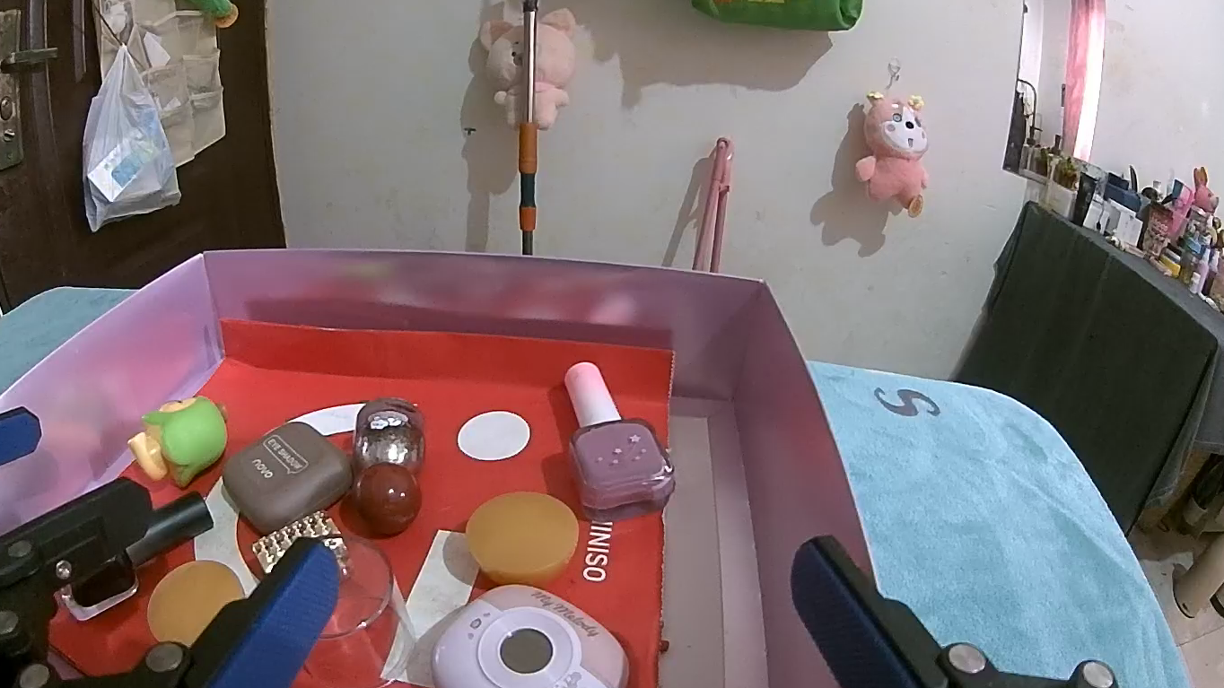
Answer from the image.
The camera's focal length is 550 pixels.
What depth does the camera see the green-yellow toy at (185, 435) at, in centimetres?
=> 19.2
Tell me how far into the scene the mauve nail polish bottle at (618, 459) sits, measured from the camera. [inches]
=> 7.9
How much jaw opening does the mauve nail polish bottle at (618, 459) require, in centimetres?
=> 3.3
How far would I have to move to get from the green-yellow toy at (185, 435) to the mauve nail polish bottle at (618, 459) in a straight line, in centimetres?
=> 18.0
